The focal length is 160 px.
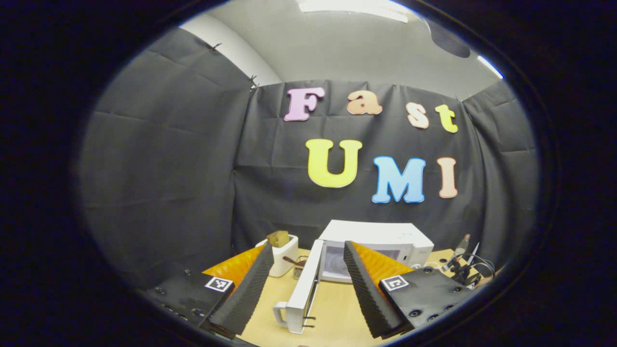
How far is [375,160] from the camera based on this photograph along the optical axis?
908 mm

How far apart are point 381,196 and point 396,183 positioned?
0.137m

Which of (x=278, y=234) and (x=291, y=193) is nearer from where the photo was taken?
(x=278, y=234)

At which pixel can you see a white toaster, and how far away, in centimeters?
[281,252], 55.0 centimeters

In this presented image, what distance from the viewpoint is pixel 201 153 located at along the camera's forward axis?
0.744 m

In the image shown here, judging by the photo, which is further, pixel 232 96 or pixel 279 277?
pixel 232 96

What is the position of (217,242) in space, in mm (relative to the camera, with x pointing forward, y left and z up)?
(798, 606, -486)

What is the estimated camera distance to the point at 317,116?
40.45 inches

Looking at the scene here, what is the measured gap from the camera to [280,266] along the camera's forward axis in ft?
1.788

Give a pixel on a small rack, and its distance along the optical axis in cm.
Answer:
[298, 270], 55.7 cm

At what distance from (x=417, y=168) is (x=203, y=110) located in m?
1.450

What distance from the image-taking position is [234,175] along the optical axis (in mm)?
1010

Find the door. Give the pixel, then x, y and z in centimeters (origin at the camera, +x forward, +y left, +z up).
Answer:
[304,289], at (23.5, 1.1, -26.0)

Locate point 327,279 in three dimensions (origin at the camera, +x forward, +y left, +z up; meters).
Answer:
(0.559, -0.079, -0.533)

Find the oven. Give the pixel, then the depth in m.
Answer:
[381, 238], 0.497 m

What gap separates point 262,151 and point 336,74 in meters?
2.174

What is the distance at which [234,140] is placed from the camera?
99.6cm

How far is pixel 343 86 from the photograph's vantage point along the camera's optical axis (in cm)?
101.7

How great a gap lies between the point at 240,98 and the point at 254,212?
102.6 centimetres

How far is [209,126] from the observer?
786 mm

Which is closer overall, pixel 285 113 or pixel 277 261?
pixel 277 261
